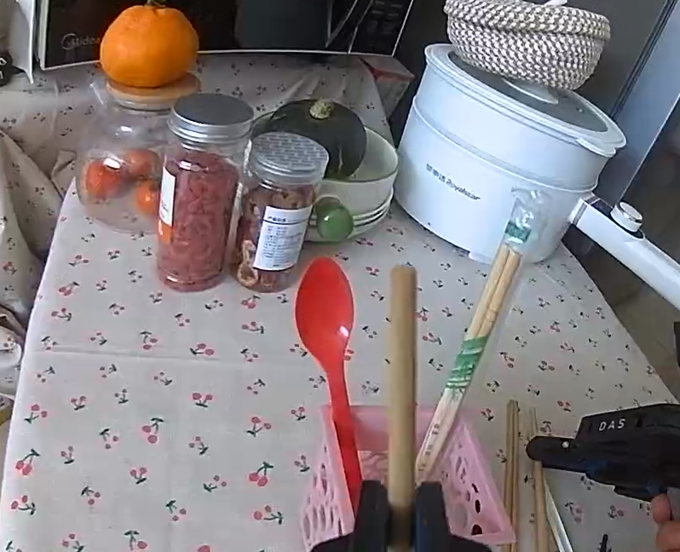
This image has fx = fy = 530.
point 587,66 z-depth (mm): 464
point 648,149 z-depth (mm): 592
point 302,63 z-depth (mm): 658
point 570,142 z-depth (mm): 442
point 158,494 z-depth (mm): 276
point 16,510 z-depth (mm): 240
